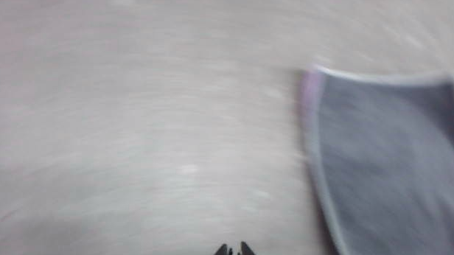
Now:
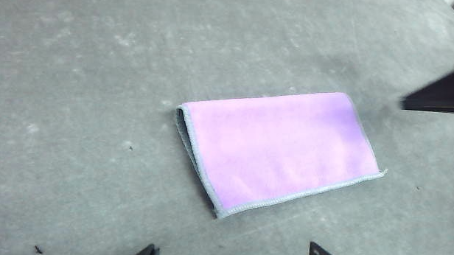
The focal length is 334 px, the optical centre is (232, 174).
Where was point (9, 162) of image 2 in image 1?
[171, 197]
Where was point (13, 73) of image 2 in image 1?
[184, 116]
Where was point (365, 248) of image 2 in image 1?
out of view
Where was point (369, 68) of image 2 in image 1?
out of view
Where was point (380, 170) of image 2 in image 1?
out of view
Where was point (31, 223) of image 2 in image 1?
out of view
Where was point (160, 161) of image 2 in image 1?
[291, 217]
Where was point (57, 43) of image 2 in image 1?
[220, 92]
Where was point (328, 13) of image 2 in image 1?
out of view
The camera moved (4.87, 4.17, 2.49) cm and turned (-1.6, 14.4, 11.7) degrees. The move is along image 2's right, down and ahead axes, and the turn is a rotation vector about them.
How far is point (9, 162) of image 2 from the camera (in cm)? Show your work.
In image 1: (171, 197)
Lens distortion: small
Without the rotation = (171, 197) rotated by (1.6, -14.4, -11.7) degrees = (85, 211)
Parallax in x = 85 - 9 = 76 px
Pixels from centre = 85 - 232 = -147 px
Depth = (focal length * move right - pixels from centre * move ahead) / parallax = (334 * 4.87 - (-147) * 2.49) / 76 = (1626.58 - (-366.03)) / 76 = 1992.61 / 76 = 26.2 cm
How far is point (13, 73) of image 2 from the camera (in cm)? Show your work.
In image 1: (184, 116)
Lens distortion: small
Without the rotation = (184, 116) rotated by (1.6, -14.4, -11.7) degrees = (80, 122)
Parallax in x = 80 - 13 = 67 px
Pixels from centre = 80 - 232 = -152 px
Depth = (focal length * move right - pixels from centre * move ahead) / parallax = (334 * 4.87 - (-152) * 2.49) / 67 = (1626.58 - (-378.48)) / 67 = 2005.06 / 67 = 29.9 cm
